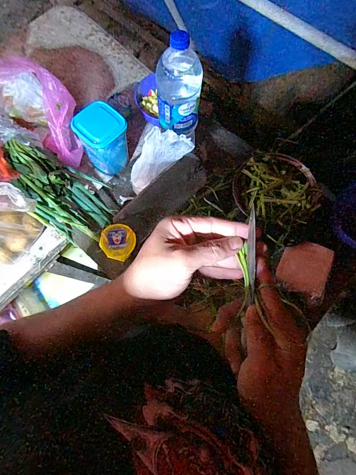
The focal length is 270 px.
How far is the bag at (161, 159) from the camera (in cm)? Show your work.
Opposite edges: (131, 184), (190, 137)
Real size: about 15.3 cm
Apparent size = sqrt((190 - 131)^2 + (184 - 137)^2) = 75 px
Depth = focal length * real size / apparent size = 270 * 15.3 / 75 = 55.1 cm
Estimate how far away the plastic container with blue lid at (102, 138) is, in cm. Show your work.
Opposite edges: (87, 105), (124, 168)
Real size: about 17.5 cm
Apparent size = sqrt((124 - 87)^2 + (168 - 105)^2) = 73 px
Depth = focal length * real size / apparent size = 270 * 17.5 / 73 = 64.7 cm
